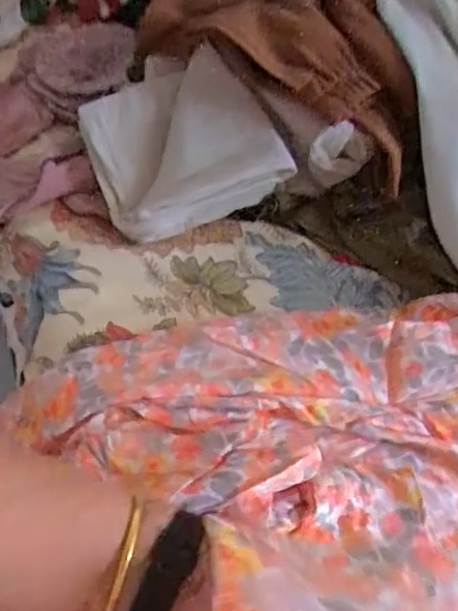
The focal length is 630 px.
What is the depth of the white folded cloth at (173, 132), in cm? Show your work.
Edge pixels: (97, 182), (265, 113)
Physical size ≈ 16.6 cm
Apparent size = √((265 - 97)² + (182 - 113)²) = 182 px
Distance from the camera = focal length × physical size / apparent size = 630 × 16.6 / 182 = 57.5 cm
